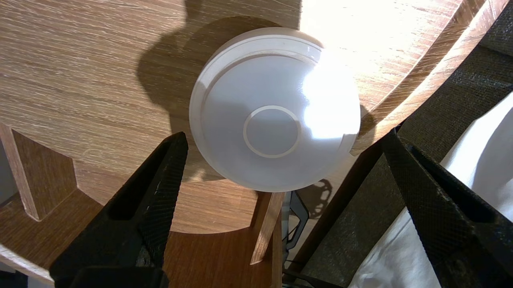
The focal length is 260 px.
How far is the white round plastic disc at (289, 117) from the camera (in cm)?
11.8
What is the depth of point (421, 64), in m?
0.15
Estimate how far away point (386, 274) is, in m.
0.54
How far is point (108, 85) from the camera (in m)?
0.18
